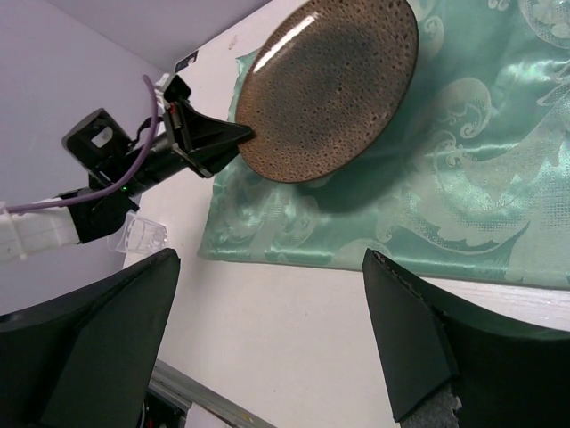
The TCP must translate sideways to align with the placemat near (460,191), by seventeen centimetres right.
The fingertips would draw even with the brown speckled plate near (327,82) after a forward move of twenty-eight centimetres.
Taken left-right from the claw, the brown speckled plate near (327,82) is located five centimetres right.
